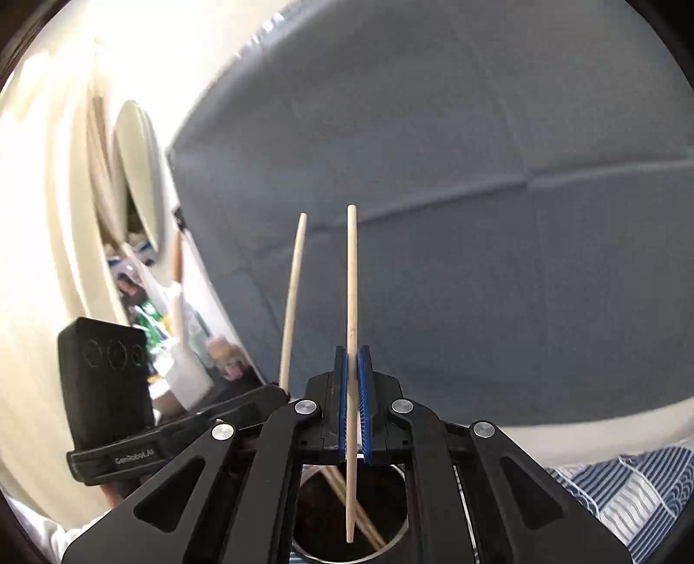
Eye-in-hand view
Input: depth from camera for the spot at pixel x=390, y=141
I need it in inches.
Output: 8.5 in
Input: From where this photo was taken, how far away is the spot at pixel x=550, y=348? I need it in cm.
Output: 20.9 cm
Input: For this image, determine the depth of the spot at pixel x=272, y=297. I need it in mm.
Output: 416 mm
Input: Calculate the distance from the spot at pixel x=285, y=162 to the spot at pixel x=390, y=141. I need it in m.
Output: 0.135 m
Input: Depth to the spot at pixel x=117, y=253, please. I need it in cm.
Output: 87.3 cm
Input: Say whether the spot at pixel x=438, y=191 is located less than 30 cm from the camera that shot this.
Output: yes
